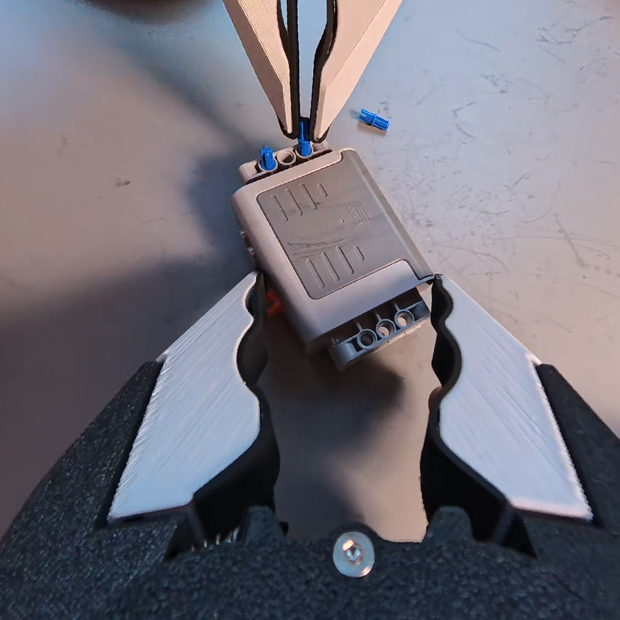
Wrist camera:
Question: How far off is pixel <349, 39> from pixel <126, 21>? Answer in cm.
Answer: About 15.6 cm.

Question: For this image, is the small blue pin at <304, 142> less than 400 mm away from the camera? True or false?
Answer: True.

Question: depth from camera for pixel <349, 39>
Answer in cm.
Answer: About 11.2 cm.

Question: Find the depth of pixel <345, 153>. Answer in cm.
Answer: About 14.7 cm.

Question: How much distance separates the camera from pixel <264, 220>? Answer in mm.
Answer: About 139 mm.

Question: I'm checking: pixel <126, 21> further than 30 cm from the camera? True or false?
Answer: False.

